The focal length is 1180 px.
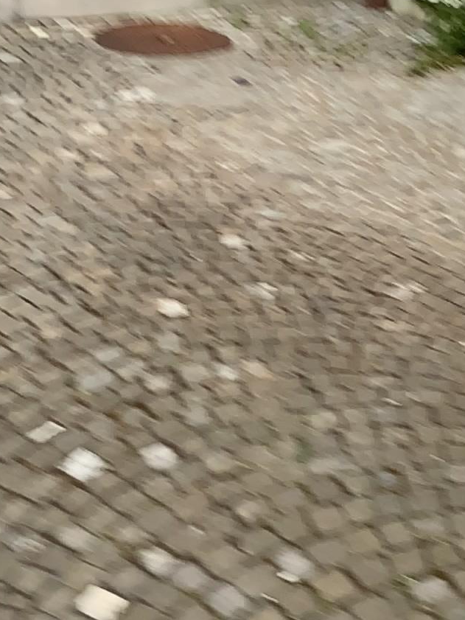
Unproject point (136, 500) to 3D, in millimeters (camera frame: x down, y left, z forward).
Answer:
(401, 200, 2518)

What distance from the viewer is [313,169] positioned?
167 inches

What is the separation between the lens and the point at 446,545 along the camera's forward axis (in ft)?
7.85

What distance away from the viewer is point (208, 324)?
319 cm

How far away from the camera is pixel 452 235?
12.3 ft

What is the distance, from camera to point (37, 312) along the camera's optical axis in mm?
3216

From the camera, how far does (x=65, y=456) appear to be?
2.65 m

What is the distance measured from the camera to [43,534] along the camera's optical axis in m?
2.42

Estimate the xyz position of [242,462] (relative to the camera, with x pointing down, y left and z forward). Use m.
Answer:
(0.34, -0.02, 2.64)

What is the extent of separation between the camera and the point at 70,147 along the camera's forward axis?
4330 millimetres

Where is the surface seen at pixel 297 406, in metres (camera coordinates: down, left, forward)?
(0.23, -0.16, 2.84)

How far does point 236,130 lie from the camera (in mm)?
4566
